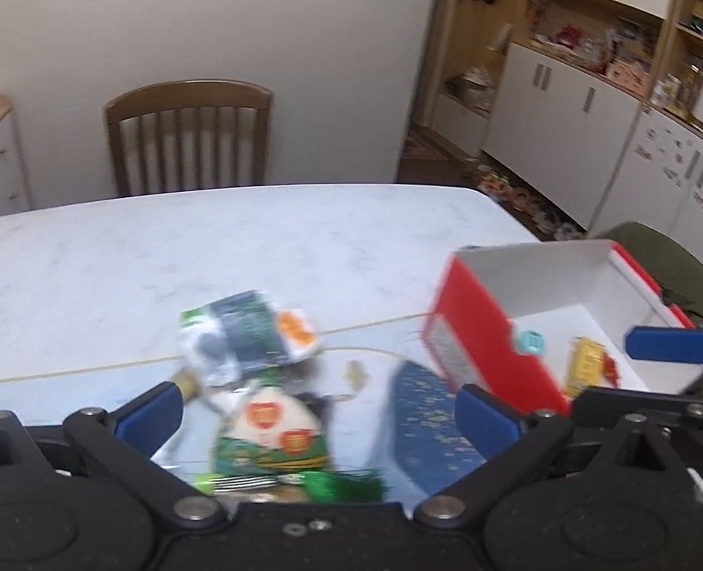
Prompt: Which one is more distant from the lens: the spot at pixel (190, 129) or the spot at pixel (483, 84)?
Response: The spot at pixel (483, 84).

Prompt: Estimate depth: the spot at pixel (425, 130). Measure in feet.
Response: 10.2 ft.

Prompt: Which is farther away in this picture, the spot at pixel (544, 311) or the spot at pixel (383, 149)?
Response: The spot at pixel (383, 149).

Prompt: Farther one, the spot at pixel (553, 95) or the spot at pixel (371, 130)?
Response: The spot at pixel (553, 95).

